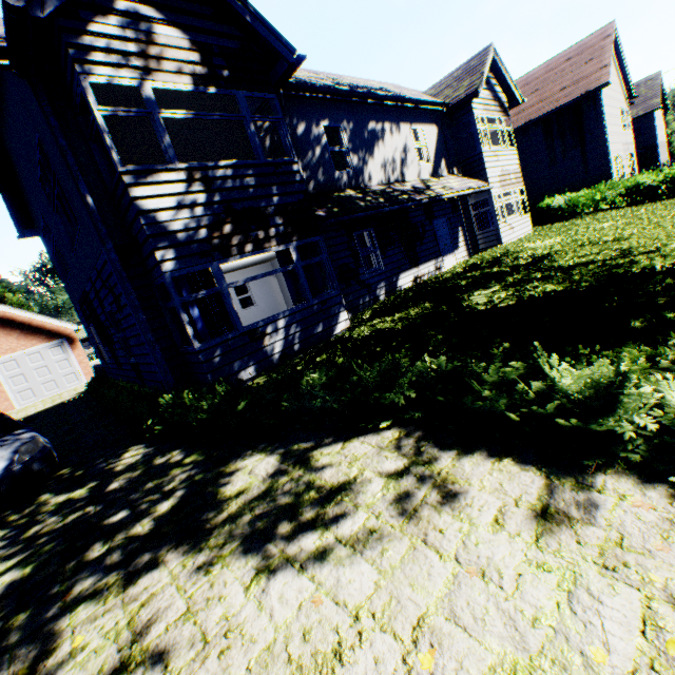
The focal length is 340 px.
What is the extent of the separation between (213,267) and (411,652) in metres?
6.75

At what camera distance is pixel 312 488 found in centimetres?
369

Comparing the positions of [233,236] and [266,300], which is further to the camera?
[266,300]

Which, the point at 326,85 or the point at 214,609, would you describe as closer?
the point at 214,609

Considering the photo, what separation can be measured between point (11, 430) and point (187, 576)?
6578mm

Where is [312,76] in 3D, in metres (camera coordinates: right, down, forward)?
(-1.03, -10.85, 14.02)

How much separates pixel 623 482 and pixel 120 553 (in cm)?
496

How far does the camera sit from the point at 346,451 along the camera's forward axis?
4.17m

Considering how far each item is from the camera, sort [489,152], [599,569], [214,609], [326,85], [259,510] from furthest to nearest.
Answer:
[489,152]
[326,85]
[259,510]
[214,609]
[599,569]

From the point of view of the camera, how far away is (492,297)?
8.16 metres

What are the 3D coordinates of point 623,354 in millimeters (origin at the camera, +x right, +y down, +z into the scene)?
(3599, 219, 4242)

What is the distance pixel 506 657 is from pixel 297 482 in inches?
95.1

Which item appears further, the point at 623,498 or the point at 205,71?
the point at 205,71

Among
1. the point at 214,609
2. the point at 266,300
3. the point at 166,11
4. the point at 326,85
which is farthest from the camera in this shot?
the point at 266,300

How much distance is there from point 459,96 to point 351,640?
18.7 meters

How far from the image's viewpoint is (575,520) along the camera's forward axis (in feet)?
8.54

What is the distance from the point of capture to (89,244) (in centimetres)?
765

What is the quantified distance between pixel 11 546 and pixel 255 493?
372 centimetres

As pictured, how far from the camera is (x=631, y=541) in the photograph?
2355 millimetres

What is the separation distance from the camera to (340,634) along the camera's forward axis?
226 centimetres

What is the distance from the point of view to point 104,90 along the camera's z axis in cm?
1229

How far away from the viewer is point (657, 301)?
5.54 m

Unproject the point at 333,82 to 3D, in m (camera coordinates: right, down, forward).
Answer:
(-0.14, -9.96, 13.20)
